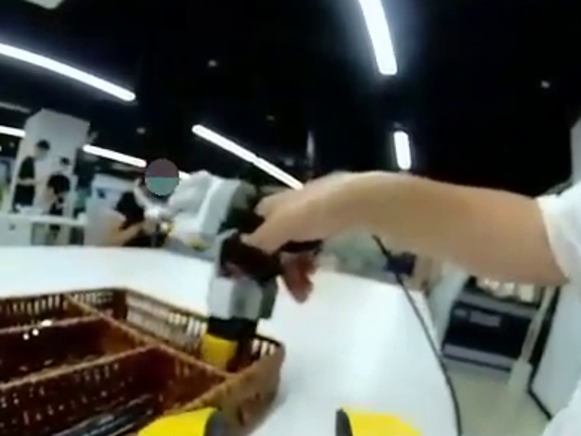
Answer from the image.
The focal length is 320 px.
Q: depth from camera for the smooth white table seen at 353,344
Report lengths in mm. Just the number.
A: 513
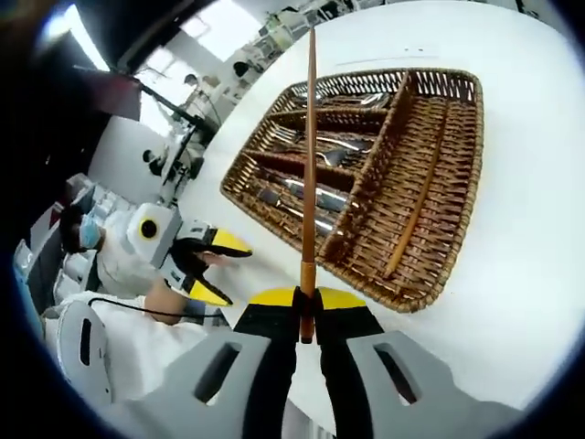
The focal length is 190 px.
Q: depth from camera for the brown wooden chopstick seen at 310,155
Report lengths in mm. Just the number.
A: 114
